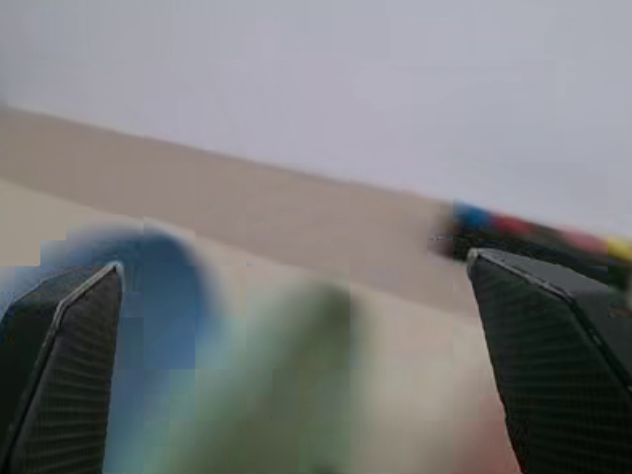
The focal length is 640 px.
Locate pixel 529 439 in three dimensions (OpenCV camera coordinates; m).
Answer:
(0.027, 0.026, 0.086)

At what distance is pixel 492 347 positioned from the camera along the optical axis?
10.1 centimetres

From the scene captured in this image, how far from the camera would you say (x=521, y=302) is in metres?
0.089

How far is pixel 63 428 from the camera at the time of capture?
0.218 ft

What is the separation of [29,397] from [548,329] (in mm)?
60

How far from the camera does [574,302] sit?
0.078 meters

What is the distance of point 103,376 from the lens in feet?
0.274

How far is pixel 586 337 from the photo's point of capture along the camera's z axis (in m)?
0.073

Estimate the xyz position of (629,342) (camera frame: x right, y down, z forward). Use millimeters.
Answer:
(33, 11, 72)

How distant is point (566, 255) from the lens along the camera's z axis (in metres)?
0.570

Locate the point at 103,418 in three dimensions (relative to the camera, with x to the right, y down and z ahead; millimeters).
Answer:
(-28, 24, 82)

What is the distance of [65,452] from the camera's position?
66mm

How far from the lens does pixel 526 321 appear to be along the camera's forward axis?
0.087m

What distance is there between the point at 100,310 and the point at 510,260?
0.059 m
